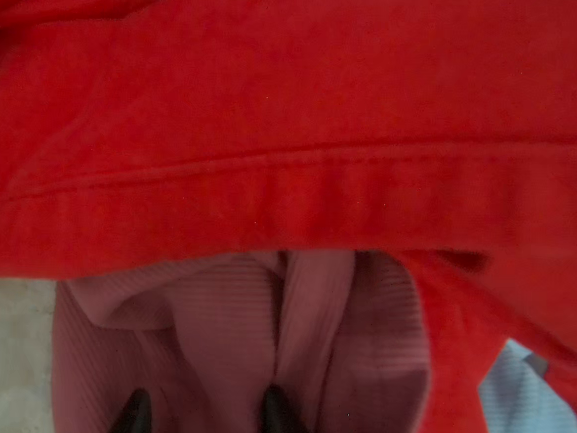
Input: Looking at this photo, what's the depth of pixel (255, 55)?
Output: 6.7 centimeters
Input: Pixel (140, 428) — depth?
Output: 7.2 centimeters
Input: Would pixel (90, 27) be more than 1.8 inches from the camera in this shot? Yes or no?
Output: yes
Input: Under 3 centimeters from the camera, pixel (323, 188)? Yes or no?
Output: no
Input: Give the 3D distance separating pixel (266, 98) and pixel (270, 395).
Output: 7.0 centimeters
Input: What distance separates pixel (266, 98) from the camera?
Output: 6.3 centimeters
